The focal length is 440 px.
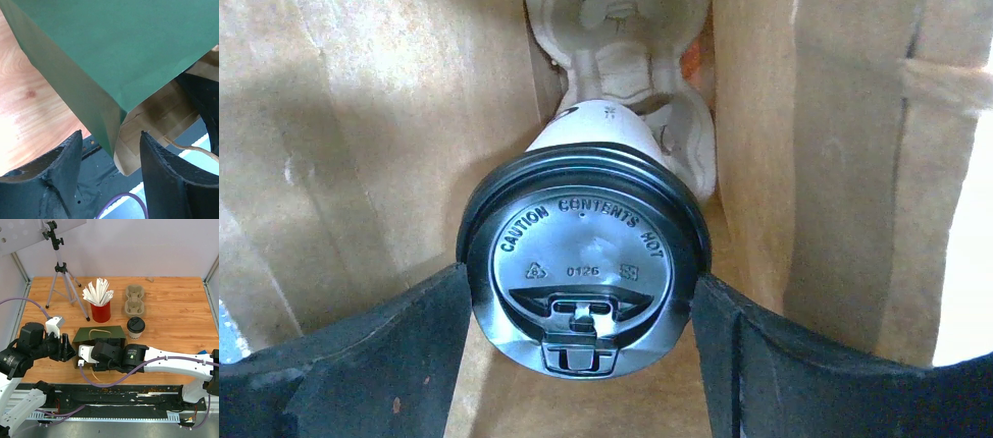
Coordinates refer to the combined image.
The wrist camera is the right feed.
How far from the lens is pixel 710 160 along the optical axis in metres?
0.236

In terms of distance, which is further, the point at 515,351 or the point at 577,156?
the point at 515,351

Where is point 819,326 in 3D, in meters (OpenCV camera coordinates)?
(0.053, 0.027, 0.108)

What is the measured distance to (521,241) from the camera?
5.31 inches

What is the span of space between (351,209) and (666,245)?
0.093 metres

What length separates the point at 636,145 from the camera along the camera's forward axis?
0.511 feet

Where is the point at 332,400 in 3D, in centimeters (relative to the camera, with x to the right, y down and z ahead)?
(-4.5, 3.0, 7.0)

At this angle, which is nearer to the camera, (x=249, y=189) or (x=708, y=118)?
(x=249, y=189)

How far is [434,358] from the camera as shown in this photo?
4.42 inches

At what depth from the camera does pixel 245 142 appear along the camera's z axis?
0.095m

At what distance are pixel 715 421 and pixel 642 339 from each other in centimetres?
3.9

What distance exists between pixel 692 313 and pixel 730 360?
0.039 meters

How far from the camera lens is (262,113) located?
3.91 inches

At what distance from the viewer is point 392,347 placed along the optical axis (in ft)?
0.295

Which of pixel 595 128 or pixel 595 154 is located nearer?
pixel 595 154

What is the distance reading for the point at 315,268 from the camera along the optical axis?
0.356 feet

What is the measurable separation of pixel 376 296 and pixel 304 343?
0.164 feet
